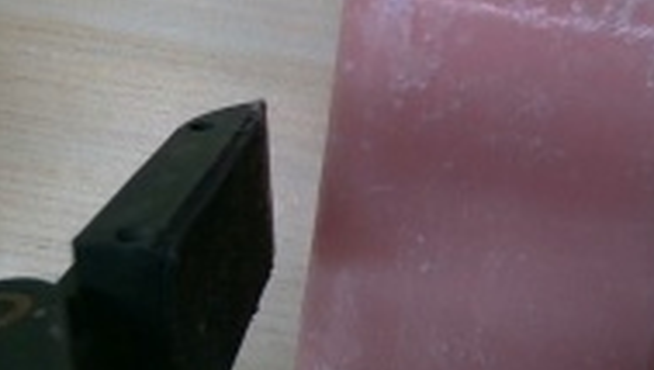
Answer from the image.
Comparing the spot at (399,12) and the spot at (36,15), the smaller distance from the camera belongs to the spot at (399,12).
The picture puts the spot at (607,368) at a depth of 10.0 centimetres.
Looking through the camera, the spot at (565,22) is about 9.1 centimetres away.
Of the spot at (216,25) and the spot at (361,174), nearest the camera position is the spot at (361,174).
The segment joining the spot at (607,368) and the spot at (399,12) has a length of 5.5 centimetres.
The spot at (22,60) appears at a camera distance of 14.3 centimetres.
